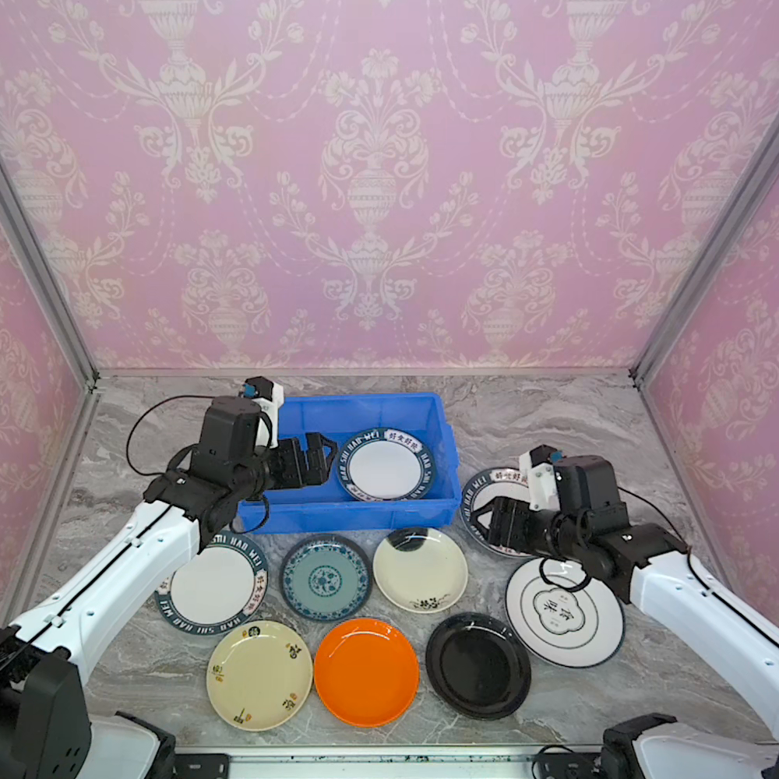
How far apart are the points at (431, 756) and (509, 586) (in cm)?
27.6
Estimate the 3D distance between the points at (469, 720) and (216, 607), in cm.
40.6
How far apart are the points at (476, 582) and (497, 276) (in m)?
0.56
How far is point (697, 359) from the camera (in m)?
1.11
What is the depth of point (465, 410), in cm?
117.6
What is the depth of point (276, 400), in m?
0.76
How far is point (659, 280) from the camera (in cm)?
109.7
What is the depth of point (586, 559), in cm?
63.2
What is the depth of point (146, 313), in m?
1.16
